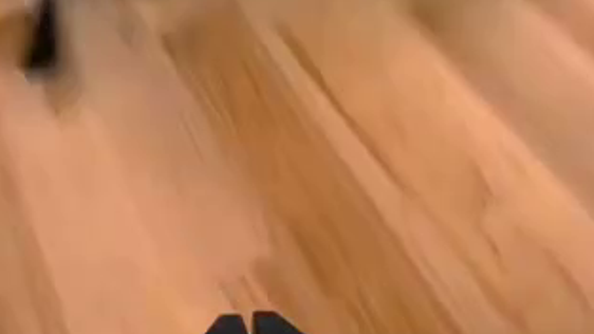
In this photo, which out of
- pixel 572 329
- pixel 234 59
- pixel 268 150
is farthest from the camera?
pixel 234 59

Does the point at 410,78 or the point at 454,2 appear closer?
the point at 410,78

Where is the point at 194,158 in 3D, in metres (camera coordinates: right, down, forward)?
(-0.039, -0.003, 0.232)

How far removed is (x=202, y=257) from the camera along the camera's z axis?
21.0 cm

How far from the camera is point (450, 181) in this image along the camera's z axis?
0.741 feet

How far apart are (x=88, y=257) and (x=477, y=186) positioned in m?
0.137

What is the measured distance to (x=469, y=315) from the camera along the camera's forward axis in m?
0.199

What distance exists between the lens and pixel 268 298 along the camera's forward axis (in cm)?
20.1

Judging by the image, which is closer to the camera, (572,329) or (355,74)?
(572,329)

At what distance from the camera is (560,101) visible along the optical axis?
244 millimetres

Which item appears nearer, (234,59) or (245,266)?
(245,266)

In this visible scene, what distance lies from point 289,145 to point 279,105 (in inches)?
0.75

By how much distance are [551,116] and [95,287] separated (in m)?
0.172

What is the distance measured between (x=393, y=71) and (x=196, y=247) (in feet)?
0.343

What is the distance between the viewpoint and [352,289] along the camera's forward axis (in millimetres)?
203

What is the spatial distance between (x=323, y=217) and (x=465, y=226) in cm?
4.6

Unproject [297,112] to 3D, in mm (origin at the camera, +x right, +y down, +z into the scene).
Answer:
(-1, -20, 243)

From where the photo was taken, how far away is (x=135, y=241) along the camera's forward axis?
21.2 centimetres

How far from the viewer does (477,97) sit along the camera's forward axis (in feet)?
0.807

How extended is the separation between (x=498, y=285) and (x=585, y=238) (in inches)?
1.31

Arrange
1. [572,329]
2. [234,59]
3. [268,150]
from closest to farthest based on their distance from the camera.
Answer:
[572,329] → [268,150] → [234,59]

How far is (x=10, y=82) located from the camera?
0.255 m

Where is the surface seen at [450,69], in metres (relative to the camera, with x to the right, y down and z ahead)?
(0.057, -0.036, 0.254)
